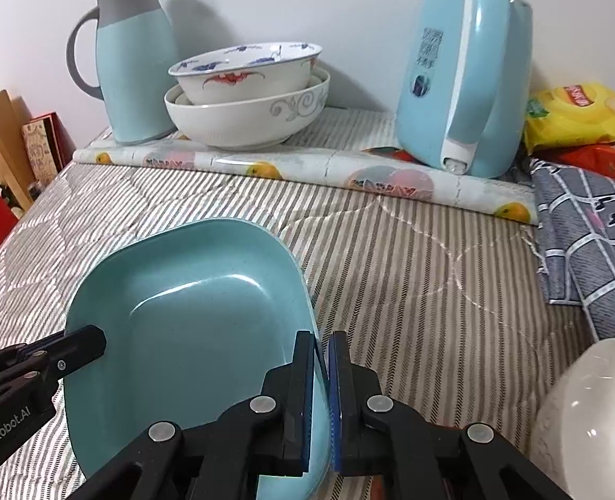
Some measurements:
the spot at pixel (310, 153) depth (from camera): 0.32m.
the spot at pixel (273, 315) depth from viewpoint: 0.18m.
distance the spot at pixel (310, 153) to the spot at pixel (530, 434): 0.31m.
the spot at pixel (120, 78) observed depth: 0.33m.
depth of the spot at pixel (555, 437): 0.10m.
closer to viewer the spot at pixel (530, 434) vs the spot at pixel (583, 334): The spot at pixel (530, 434).
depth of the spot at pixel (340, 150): 0.36m.
